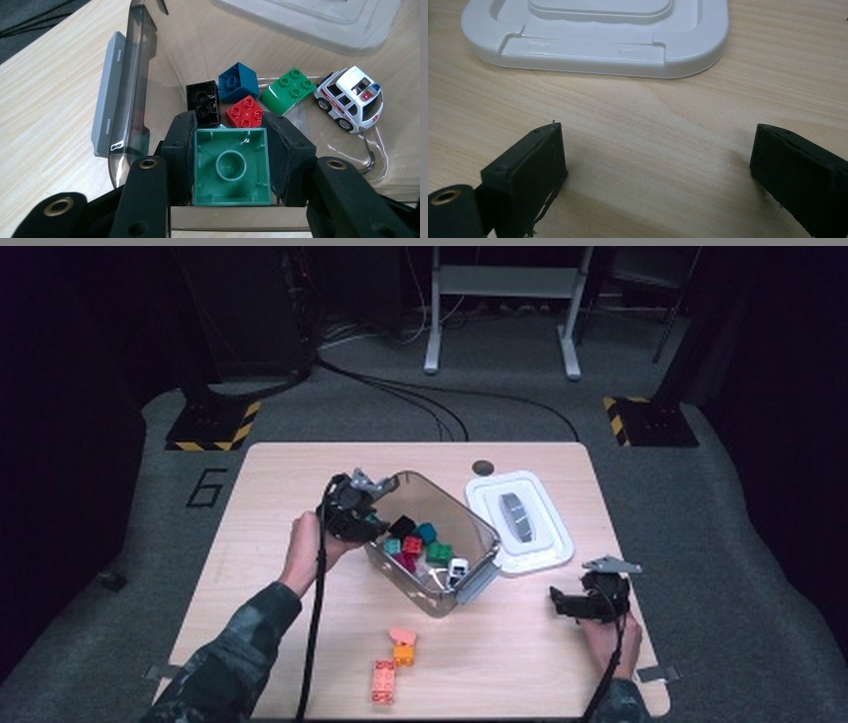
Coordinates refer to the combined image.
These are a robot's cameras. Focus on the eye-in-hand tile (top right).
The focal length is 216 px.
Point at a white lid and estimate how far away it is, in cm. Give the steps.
Position in the image: (596, 45)
Edge pixels: (468, 39), (725, 39)
Size in the image = 725 - 468 = 257 px
Physical size ≈ 14.8 cm
Depth = focal length × physical size / size in the image = 216 × 14.8 / 257 = 12.4 cm
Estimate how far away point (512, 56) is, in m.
0.121
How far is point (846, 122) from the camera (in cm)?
11.1
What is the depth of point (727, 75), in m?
0.126
